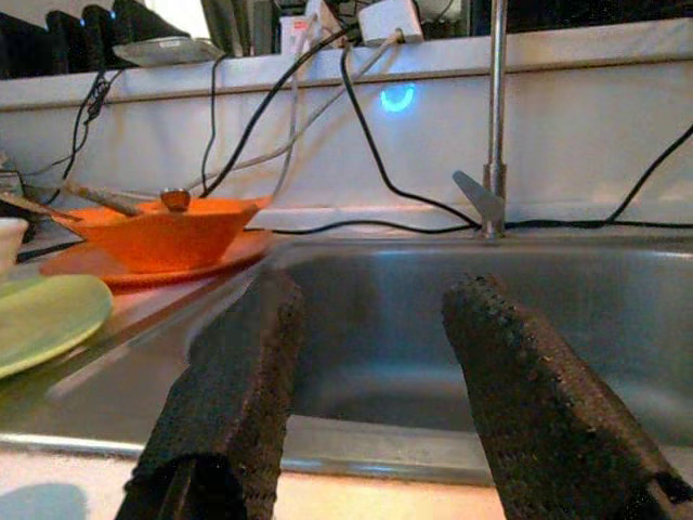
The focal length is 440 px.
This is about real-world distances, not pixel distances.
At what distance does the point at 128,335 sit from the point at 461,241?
364 mm

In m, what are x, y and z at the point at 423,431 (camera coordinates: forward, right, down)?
(0.152, 0.027, 0.062)

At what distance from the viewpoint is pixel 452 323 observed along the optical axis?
102mm

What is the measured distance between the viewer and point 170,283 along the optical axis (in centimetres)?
37.5

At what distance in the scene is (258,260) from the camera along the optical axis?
1.462ft

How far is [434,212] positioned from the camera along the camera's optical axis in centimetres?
55.9

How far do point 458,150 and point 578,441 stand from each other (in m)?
0.521

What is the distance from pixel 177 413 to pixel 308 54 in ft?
1.747

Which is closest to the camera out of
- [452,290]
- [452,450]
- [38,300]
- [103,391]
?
[452,290]

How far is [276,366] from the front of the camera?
72 mm

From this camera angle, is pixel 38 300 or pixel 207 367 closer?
pixel 207 367

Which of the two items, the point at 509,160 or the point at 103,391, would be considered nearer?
the point at 103,391

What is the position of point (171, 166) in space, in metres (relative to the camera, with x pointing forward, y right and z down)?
(0.612, -0.247, -0.127)

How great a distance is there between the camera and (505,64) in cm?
47.2

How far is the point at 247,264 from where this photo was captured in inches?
16.86

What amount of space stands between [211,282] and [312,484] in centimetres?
27.6

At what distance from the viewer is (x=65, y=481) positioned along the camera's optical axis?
0.138 meters

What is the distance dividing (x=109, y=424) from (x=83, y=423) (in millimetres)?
11

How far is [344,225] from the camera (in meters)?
0.590

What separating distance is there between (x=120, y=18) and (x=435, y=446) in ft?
2.407

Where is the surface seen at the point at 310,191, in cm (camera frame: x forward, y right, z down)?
(59.4, -4.9, -8.9)

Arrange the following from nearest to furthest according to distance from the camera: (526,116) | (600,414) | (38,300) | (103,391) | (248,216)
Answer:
(600,414) → (103,391) → (38,300) → (248,216) → (526,116)
